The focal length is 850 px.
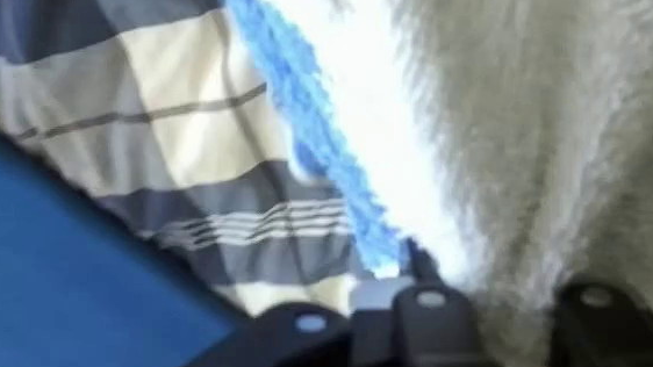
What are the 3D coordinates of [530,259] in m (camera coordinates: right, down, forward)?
(0.032, 0.012, 0.135)

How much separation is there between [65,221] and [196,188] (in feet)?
0.56

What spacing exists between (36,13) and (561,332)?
22.42 inches

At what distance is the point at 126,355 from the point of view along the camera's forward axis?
1.02m

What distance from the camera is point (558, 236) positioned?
133mm

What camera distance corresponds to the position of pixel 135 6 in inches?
23.58

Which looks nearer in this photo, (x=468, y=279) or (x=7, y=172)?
(x=468, y=279)

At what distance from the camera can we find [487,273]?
0.14 meters

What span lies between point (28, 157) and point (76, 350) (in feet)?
1.07

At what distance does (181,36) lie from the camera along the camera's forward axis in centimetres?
61.9

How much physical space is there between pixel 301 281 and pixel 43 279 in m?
0.29

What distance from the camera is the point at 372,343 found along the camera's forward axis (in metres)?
0.13

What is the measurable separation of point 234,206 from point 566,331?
26.01 inches

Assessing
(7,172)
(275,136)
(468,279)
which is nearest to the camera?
(468,279)

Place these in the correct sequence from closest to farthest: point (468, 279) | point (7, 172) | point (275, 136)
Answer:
point (468, 279) < point (275, 136) < point (7, 172)

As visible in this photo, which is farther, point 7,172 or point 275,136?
point 7,172

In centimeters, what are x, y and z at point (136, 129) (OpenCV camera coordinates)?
(-15.9, -4.5, 70.9)

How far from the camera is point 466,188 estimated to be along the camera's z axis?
134 mm

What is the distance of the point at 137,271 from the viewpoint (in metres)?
0.89

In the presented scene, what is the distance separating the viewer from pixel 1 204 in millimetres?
828

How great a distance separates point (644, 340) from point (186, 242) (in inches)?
28.70

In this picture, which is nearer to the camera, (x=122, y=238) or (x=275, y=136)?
(x=275, y=136)

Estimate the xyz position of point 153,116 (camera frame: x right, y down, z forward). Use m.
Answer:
(-0.141, -0.055, 0.693)
